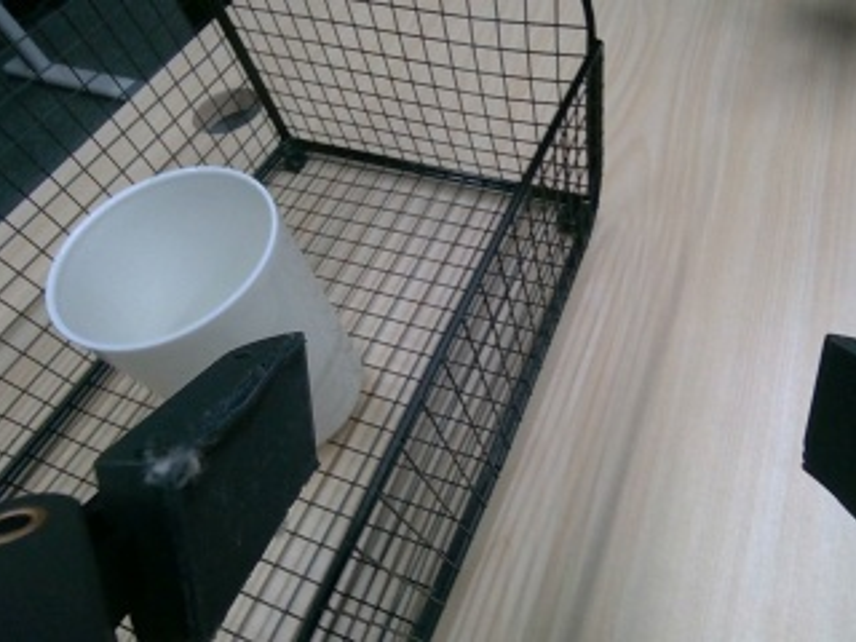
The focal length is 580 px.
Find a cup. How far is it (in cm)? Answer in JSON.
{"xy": [193, 284], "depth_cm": 22.7}
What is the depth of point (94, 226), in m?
0.188
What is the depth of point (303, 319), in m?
0.194
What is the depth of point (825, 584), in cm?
20.7
